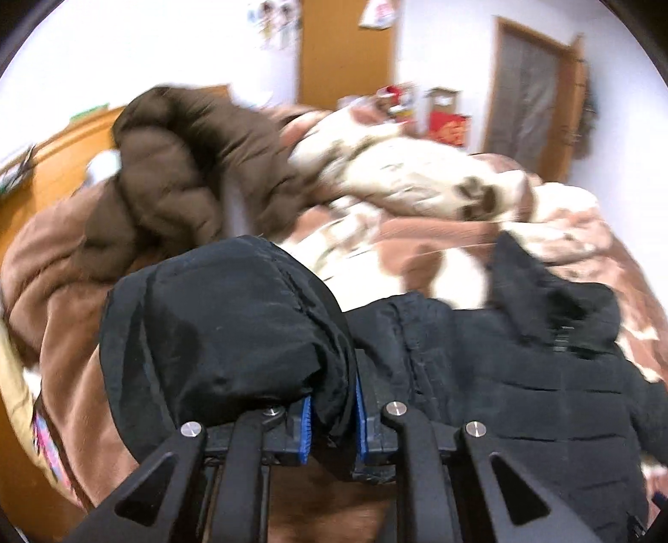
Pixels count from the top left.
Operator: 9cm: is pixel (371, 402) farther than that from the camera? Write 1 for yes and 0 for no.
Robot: 0
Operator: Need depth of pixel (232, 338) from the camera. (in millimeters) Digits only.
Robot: 80
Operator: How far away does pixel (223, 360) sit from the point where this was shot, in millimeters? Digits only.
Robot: 76
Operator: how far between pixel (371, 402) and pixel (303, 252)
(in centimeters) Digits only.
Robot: 36.6
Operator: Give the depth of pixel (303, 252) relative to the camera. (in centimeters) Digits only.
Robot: 42.6
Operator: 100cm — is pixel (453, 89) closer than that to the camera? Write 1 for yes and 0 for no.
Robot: 0
